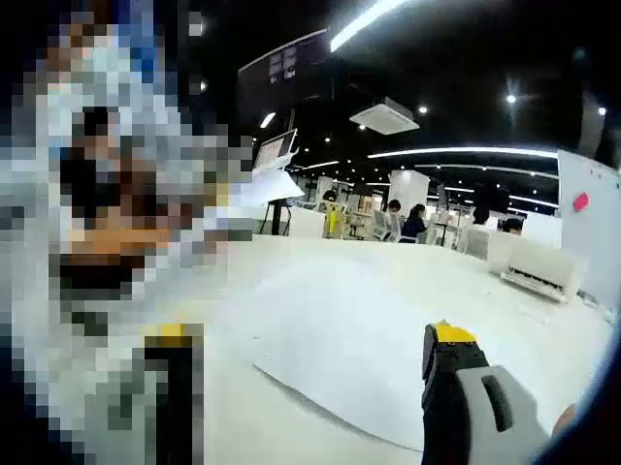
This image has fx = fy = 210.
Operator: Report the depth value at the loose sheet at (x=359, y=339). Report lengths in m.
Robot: 0.170 meters
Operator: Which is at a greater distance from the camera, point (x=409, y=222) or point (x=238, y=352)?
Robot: point (x=409, y=222)
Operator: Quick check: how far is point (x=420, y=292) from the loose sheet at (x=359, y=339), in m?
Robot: 0.195 meters
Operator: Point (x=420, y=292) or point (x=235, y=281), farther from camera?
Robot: point (x=420, y=292)
